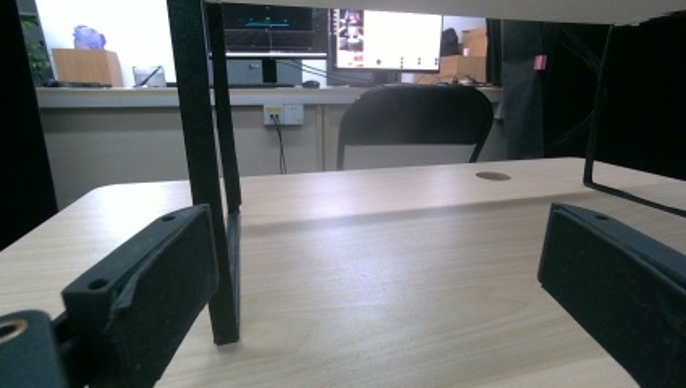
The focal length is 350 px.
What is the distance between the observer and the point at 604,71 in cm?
43.9

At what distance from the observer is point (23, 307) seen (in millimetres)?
218

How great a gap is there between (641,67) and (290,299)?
5.071 feet

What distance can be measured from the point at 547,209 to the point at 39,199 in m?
1.325

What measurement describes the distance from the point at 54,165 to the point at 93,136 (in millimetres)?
181

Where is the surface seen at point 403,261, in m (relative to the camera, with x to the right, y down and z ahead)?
(0.047, 0.053, 0.279)

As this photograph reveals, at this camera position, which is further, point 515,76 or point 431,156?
point 431,156

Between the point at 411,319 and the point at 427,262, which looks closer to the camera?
the point at 411,319

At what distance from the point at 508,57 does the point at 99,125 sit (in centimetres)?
166.5

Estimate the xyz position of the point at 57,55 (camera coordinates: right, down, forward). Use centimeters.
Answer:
(-286.0, -138.1, 347.7)

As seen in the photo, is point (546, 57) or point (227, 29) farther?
point (227, 29)

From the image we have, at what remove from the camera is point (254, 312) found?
21.5 centimetres

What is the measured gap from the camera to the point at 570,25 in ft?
4.351

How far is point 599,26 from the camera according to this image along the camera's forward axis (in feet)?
4.316

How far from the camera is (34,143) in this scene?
3.371 feet

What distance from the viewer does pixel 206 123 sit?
15.0cm

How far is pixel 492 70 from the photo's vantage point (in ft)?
6.052

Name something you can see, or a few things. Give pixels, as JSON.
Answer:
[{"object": "thin black shelf leg", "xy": [215, 201]}]
